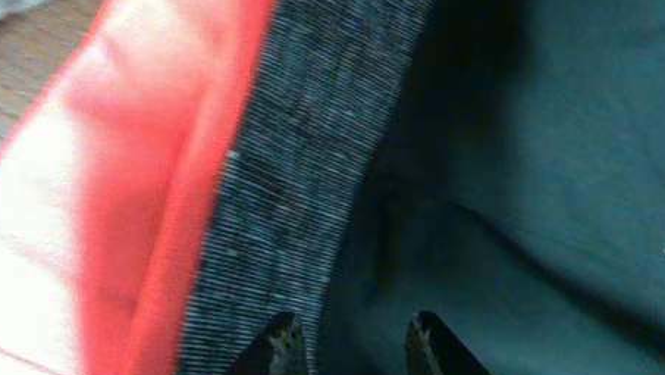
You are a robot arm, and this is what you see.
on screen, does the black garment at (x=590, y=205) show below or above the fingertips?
Above.
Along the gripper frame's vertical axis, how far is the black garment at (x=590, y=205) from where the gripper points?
0.020 m down.
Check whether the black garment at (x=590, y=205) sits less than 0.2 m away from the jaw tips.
Yes.
